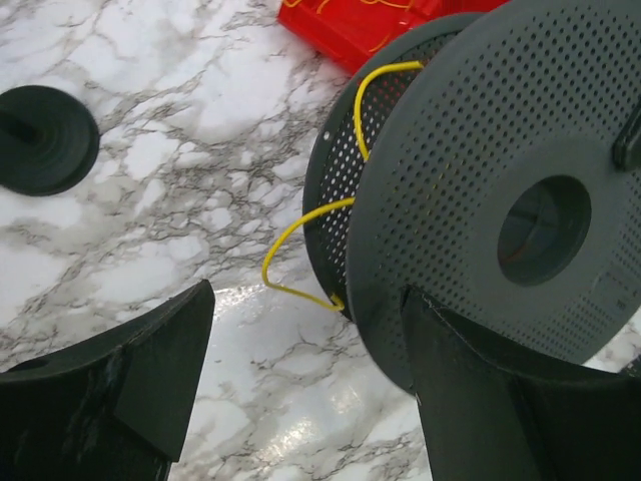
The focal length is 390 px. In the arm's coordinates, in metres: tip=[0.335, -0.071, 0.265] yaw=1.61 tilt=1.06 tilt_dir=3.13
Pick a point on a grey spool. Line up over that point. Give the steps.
Grey spool: at (519, 109)
Where the gripper would land: (293, 309)
Gap right in the image ≈ 0.081 m
Gap up in the image ≈ 0.071 m
Image right, in the arm's axes = (cos(yaw), sin(yaw)) = (cos(1.61), sin(1.61)) = (-0.039, 0.999)
Image up, in the arm's axes = (-sin(yaw), cos(yaw)) = (-0.999, -0.039)
Move = gap right · image right + gap up · image up = 0.081 · (-0.039, 0.999) + 0.071 · (-0.999, -0.039) = (-0.074, 0.078) m
Goal = tip + move = (0.335, -0.071) + (-0.074, 0.078) = (0.261, 0.007) m
Length of the move = √((-0.074)² + 0.078²) = 0.108 m
Lined up already (within 0.02 m)? 0.108 ≥ 0.02, so no
